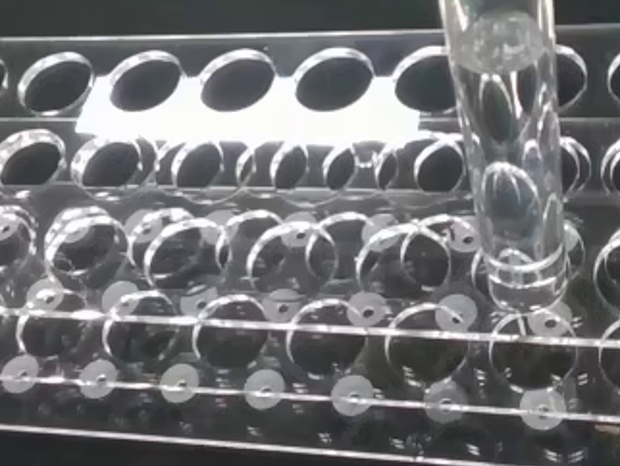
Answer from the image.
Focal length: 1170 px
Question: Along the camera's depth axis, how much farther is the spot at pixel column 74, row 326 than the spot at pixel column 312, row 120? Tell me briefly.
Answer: That's about 0.049 m.

